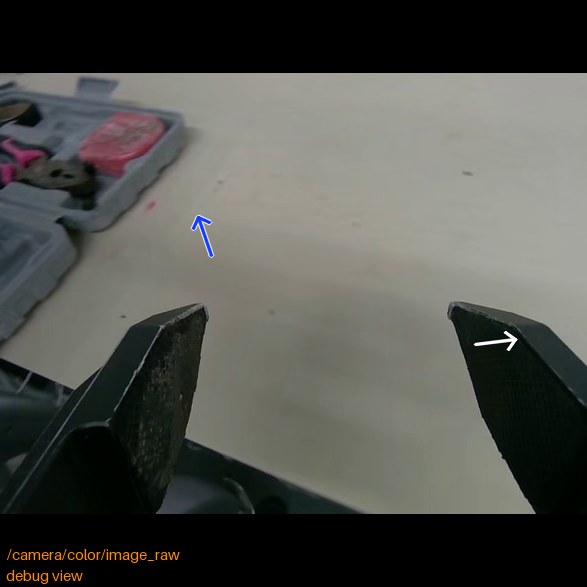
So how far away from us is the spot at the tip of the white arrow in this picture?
0.072 m

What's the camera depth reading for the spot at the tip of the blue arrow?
0.226 m

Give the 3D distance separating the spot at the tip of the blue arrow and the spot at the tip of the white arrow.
0.196 m

